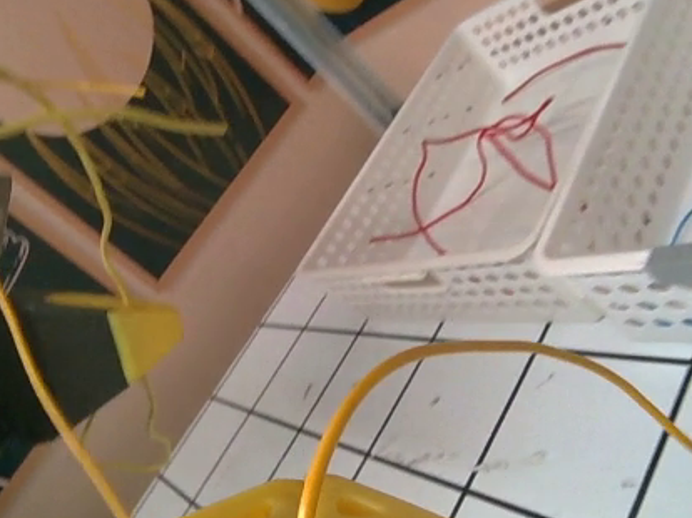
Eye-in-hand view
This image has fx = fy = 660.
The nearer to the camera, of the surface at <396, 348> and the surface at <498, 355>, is the surface at <498, 355>.
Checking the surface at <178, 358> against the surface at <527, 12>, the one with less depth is the surface at <527, 12>.
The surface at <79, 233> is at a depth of 74 cm.
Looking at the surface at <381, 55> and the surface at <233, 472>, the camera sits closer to the surface at <233, 472>.
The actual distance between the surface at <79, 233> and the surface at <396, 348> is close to 41 cm.
